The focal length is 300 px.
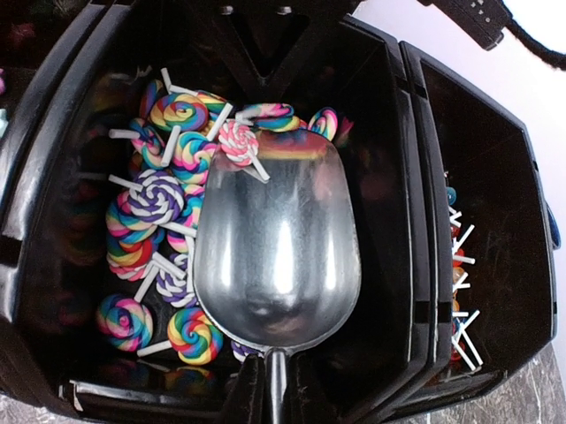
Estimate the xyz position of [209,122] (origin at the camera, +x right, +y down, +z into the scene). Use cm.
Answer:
(-3.2, -4.4, 14.2)

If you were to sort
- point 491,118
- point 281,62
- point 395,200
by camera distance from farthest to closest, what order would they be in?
1. point 491,118
2. point 281,62
3. point 395,200

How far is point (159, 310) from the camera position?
12.5 cm

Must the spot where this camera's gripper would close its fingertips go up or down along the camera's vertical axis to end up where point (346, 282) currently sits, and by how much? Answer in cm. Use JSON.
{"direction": "up", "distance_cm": 2.9}

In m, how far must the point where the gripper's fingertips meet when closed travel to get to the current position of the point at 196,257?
0.046

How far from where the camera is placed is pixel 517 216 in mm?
152

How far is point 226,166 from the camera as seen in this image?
0.112m

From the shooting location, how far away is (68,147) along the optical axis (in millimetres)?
67

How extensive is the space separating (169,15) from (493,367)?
0.864ft

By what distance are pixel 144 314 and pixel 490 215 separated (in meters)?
0.220

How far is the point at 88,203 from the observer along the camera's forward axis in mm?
91

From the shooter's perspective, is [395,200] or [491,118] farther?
[491,118]

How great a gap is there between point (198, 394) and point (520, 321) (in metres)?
0.181

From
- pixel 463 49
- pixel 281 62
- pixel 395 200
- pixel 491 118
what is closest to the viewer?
pixel 395 200

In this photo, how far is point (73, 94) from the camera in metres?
0.067

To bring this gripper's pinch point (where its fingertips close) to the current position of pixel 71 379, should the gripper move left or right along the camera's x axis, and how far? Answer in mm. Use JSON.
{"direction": "left", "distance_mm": 63}

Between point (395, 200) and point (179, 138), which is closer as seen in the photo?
point (395, 200)

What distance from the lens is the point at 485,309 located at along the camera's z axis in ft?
0.540

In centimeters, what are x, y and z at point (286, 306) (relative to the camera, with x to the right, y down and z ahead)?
(0.4, 2.9, 9.2)

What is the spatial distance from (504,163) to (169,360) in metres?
0.231

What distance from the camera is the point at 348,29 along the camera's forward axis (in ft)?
0.382

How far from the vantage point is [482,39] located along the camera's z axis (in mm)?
95

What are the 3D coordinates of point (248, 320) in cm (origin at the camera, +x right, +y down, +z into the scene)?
(-0.8, 3.4, 9.0)

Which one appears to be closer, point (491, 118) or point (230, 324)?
point (230, 324)

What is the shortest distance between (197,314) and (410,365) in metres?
0.090

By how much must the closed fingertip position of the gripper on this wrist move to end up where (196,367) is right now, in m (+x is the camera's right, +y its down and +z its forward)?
(-0.035, 0.016, 0.025)
